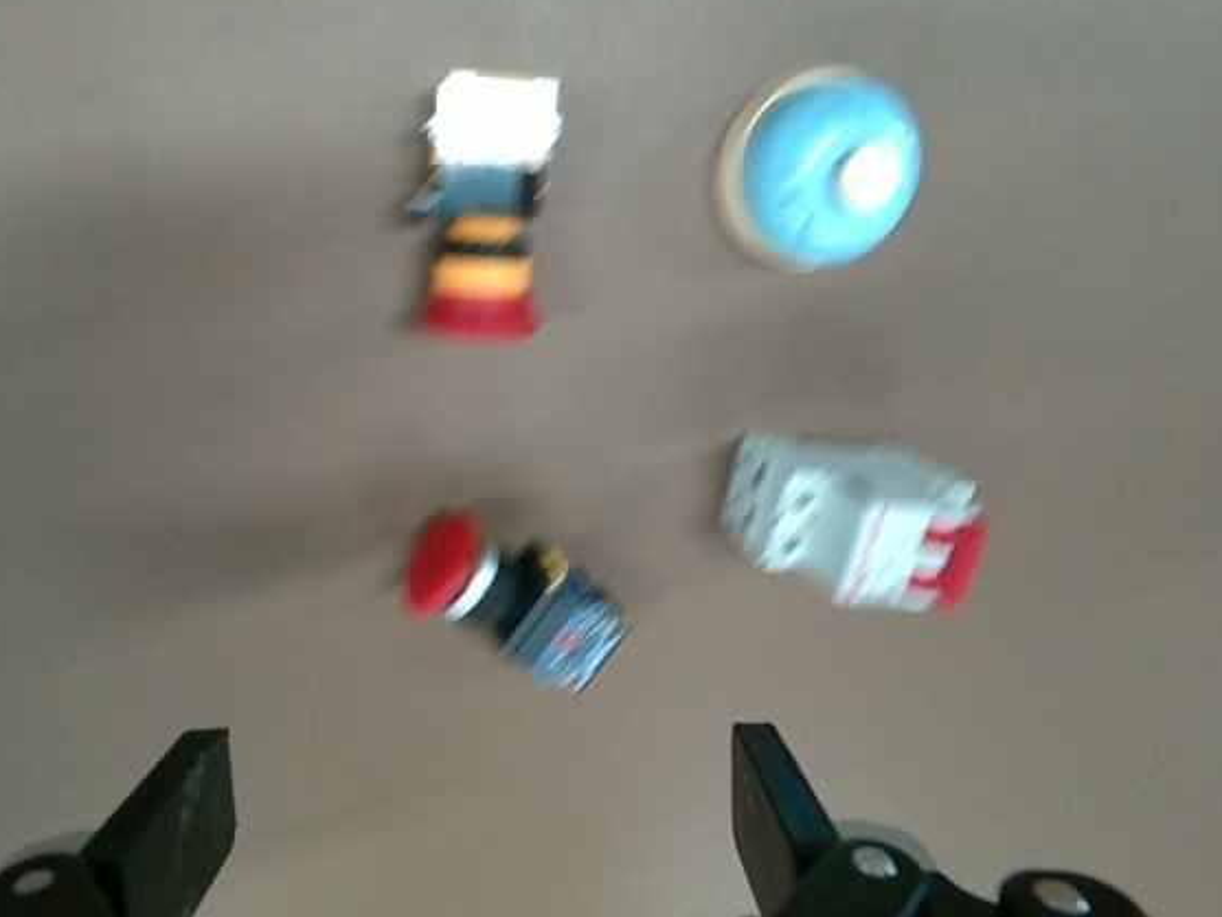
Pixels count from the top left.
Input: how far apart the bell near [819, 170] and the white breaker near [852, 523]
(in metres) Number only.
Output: 0.12
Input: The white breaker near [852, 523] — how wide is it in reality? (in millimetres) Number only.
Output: 93
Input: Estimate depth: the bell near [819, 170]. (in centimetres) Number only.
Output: 27
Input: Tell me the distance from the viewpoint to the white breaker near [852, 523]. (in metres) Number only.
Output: 0.28
